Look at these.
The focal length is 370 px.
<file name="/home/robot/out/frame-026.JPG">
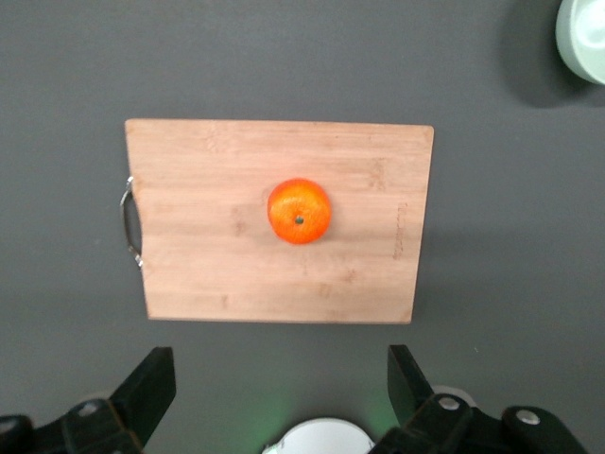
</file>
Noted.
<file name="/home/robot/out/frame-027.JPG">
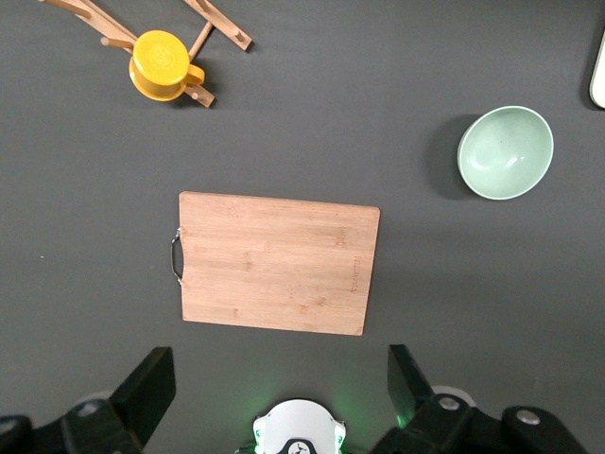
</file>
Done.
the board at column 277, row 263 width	33 centimeters
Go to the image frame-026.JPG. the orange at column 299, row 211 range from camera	36 centimeters
